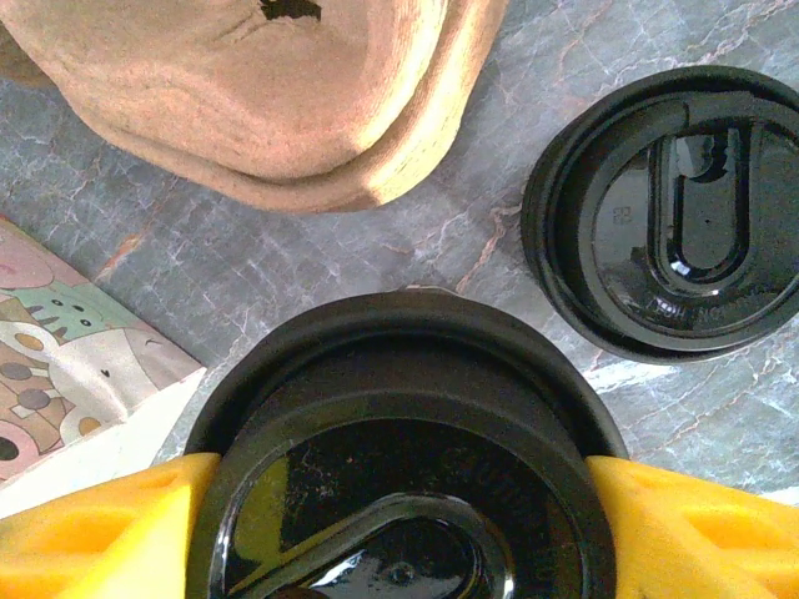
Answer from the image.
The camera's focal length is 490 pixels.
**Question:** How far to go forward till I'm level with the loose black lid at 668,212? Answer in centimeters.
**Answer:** 6.1 cm

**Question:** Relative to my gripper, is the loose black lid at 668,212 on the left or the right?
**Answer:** right

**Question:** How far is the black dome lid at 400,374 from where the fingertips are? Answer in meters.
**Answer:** 0.029 m

